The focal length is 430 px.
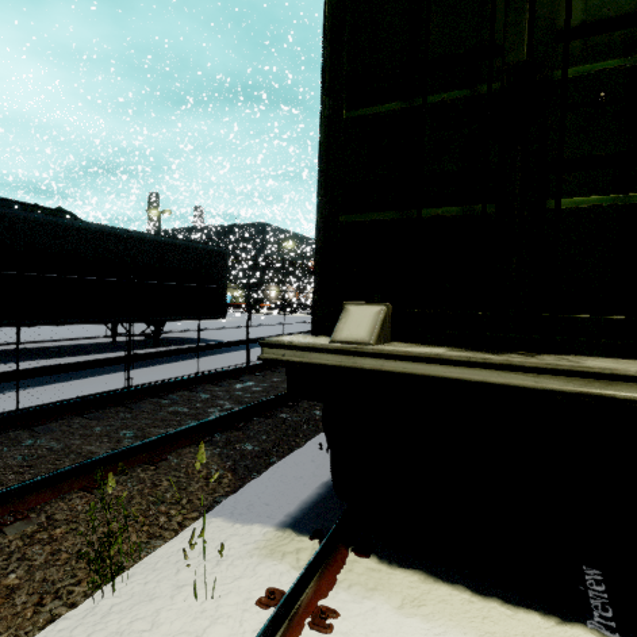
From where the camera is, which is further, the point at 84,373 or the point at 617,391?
the point at 84,373

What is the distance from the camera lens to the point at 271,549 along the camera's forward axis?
113 inches

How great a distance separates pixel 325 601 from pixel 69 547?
181 cm

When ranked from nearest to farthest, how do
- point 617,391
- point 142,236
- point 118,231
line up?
point 617,391 → point 118,231 → point 142,236

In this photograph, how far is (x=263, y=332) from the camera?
22.8 m

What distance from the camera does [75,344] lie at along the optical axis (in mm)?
14038

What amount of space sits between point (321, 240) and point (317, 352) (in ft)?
2.89

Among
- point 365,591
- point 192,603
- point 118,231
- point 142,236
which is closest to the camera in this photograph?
point 192,603

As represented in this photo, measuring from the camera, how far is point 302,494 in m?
3.77

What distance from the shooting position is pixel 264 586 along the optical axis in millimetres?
2504

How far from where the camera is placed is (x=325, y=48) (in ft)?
9.84

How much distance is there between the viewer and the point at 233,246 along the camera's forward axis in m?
75.2

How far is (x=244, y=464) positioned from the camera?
4583 millimetres

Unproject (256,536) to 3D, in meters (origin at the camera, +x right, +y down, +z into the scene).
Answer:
(-0.46, 1.55, 3.08)

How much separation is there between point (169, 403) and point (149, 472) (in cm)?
284

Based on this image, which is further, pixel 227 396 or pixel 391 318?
pixel 227 396

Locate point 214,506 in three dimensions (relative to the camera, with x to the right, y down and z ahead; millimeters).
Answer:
(-925, 1630, 3709)

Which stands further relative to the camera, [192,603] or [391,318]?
[391,318]

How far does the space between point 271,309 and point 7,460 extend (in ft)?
195

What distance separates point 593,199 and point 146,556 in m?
3.57

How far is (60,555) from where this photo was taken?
2.77 meters

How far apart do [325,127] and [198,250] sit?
13279mm

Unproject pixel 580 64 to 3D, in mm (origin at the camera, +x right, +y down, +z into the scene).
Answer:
(1417, -1395, 2497)
